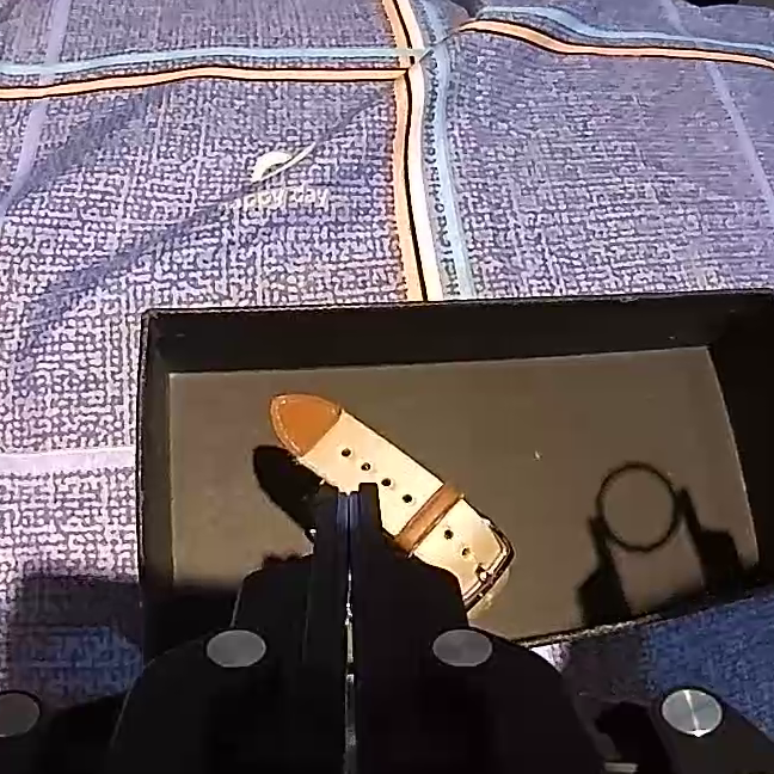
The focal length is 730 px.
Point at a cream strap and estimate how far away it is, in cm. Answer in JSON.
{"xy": [422, 510], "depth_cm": 15.6}
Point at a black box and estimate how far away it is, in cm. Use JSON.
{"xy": [547, 407], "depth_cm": 23.5}
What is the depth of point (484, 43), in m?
0.283
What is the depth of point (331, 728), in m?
0.072
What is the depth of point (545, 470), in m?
0.225
